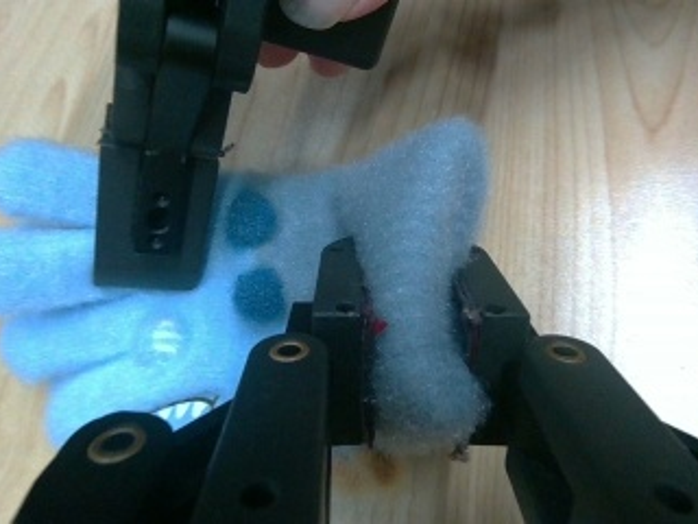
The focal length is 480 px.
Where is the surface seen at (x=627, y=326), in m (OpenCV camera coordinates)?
(0.067, 0.015, 0.112)

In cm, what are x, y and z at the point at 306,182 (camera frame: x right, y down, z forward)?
(-1.1, -2.1, 12.8)

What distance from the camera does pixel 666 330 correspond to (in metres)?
0.109

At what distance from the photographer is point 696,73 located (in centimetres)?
13.2

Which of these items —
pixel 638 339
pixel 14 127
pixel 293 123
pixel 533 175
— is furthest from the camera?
pixel 14 127

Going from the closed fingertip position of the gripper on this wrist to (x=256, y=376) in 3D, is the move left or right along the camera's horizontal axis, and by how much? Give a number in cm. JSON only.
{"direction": "left", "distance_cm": 2.4}

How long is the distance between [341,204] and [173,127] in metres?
0.043

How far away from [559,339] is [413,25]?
0.436ft

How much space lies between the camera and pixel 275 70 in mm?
174

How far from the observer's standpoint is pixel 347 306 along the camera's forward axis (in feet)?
0.252

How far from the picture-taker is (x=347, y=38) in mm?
123

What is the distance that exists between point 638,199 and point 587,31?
2.40 inches

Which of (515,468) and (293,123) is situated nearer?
(515,468)

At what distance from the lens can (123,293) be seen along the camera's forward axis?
123 millimetres

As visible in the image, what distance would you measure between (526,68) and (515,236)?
5.8 cm

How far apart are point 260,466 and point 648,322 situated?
3.99 inches

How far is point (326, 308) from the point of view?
76 mm

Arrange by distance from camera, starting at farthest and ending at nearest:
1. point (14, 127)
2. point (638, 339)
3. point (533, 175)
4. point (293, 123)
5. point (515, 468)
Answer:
1. point (14, 127)
2. point (293, 123)
3. point (533, 175)
4. point (638, 339)
5. point (515, 468)

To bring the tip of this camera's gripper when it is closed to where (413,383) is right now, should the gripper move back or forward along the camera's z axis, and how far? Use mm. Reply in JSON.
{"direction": "back", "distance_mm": 38}

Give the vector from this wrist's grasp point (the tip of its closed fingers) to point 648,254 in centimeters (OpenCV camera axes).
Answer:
(6.4, -0.9, 0.3)

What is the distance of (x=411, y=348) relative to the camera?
78 mm

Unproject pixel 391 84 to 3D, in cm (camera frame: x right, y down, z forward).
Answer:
(1.4, -5.9, 15.8)

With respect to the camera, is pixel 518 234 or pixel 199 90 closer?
pixel 199 90

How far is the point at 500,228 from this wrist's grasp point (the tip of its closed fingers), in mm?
38

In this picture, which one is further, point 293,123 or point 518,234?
point 293,123

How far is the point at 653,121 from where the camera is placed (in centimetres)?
13.0
